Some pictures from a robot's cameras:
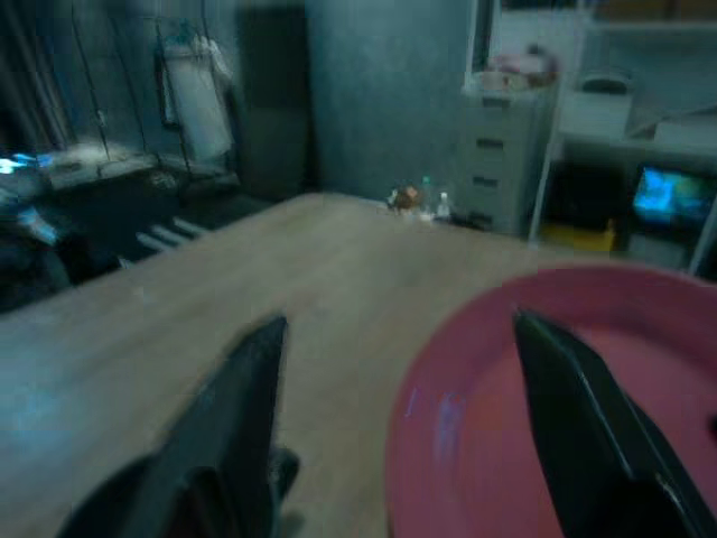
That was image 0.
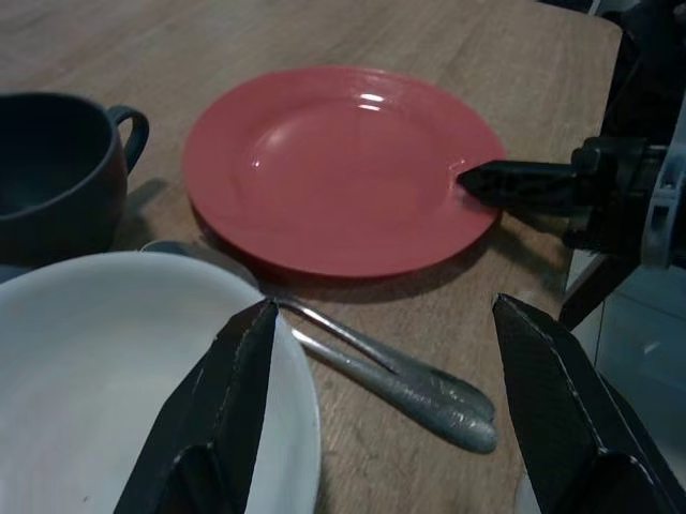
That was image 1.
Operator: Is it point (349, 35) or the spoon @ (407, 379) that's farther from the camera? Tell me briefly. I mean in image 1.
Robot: It's point (349, 35).
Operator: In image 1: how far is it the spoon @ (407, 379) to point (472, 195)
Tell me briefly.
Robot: Looks like 131 millimetres.
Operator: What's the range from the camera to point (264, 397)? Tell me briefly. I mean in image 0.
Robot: About 89 millimetres.
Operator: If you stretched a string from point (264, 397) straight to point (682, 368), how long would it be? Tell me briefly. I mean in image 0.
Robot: About 243 millimetres apart.
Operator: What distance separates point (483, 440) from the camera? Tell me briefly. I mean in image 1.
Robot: Depth: 191 millimetres.
